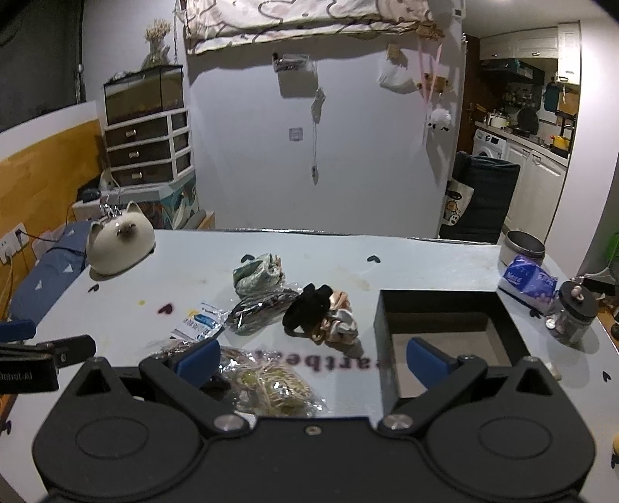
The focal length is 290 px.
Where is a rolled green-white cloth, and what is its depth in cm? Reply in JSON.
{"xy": [257, 274], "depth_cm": 46.8}
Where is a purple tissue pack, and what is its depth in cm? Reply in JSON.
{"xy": [528, 284], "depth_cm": 44.8}
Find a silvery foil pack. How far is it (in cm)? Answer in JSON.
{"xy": [259, 310], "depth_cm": 43.4}
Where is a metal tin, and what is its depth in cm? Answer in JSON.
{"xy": [522, 248], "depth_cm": 51.6}
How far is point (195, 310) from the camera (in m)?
0.445
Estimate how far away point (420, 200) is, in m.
1.222
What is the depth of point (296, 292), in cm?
48.0
